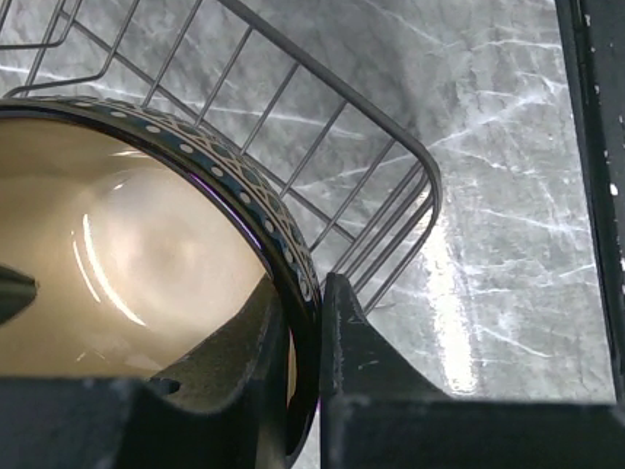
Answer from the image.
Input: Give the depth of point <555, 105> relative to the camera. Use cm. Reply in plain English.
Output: The distance between the lens and point <555, 105> is 26.6 centimeters.
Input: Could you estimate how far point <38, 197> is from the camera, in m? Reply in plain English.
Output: The camera is separated from point <38, 197> by 0.159 meters.
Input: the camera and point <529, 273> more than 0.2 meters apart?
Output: yes
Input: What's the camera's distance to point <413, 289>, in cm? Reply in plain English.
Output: The range from the camera to point <413, 289> is 32.0 centimeters.
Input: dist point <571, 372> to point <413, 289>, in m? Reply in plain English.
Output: In the real scene, point <571, 372> and point <413, 289> are separated by 0.096 meters, point to point.
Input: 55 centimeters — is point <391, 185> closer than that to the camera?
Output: yes
